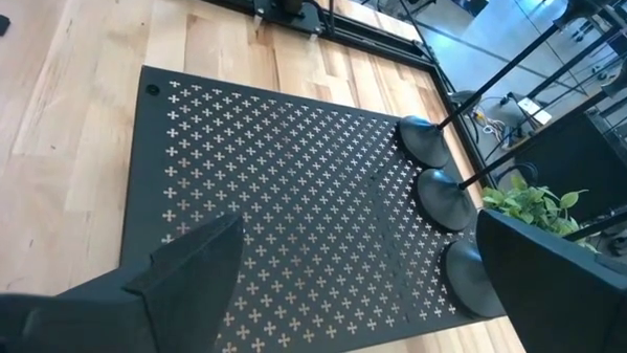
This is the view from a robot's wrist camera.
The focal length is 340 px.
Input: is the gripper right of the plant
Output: nope
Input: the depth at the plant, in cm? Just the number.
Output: 43.2
